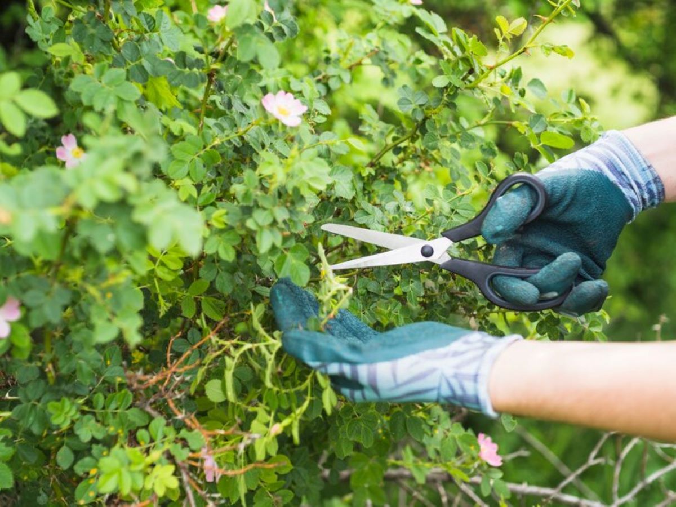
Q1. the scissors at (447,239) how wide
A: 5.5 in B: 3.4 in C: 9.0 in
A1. B: 3.4 in

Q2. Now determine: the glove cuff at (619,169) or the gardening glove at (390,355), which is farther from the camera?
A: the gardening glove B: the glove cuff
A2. B: the glove cuff

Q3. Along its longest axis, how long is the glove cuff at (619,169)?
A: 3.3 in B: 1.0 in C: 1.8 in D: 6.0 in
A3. A: 3.3 in

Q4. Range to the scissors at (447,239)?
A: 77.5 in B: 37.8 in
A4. B: 37.8 in

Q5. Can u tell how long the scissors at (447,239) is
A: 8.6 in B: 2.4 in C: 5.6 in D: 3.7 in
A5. A: 8.6 in

